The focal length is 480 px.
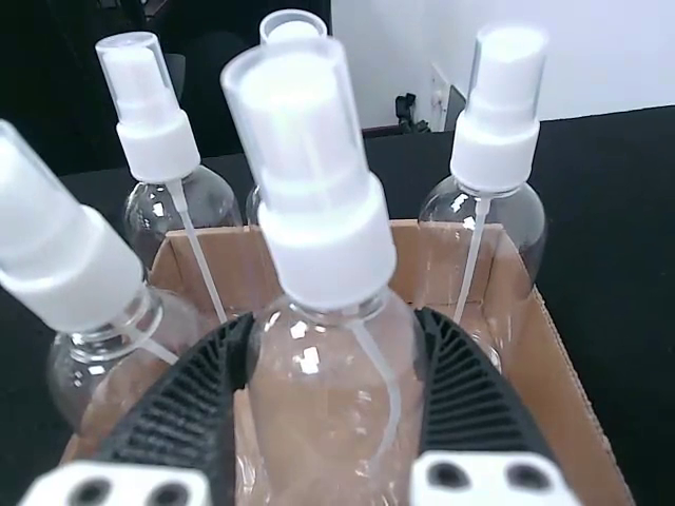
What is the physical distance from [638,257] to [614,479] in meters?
0.154

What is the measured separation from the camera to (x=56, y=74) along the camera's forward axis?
620 mm

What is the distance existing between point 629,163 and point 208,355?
319 mm

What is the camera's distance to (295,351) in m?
0.102

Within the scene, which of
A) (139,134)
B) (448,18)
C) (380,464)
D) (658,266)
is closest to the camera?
(380,464)

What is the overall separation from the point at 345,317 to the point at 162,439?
40mm

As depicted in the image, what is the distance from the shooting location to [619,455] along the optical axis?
18.4 cm

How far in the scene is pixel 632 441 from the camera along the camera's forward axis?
0.188 metres

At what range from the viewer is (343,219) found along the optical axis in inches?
3.29

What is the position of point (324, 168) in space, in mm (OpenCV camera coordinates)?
(-1, -13, 78)

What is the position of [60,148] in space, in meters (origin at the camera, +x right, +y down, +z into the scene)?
(-0.374, -0.139, 0.667)

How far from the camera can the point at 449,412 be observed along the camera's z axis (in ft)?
0.299

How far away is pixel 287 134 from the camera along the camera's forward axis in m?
0.074

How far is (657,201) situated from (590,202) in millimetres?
38

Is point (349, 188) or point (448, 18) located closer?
point (349, 188)

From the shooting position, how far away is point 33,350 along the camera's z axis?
0.227 metres

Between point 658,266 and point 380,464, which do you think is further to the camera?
point 658,266

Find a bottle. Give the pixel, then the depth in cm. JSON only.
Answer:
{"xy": [327, 395], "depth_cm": 10.3}
